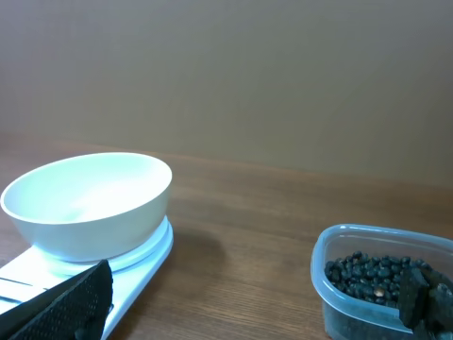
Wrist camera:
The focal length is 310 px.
To protect a centred gripper from the white bowl seen at (85, 204), on which side should a bumper pad go, right or left? left
When the white bowl seen at (85, 204) is dragged toward the photo's centre, which side of it leads, left or right? right
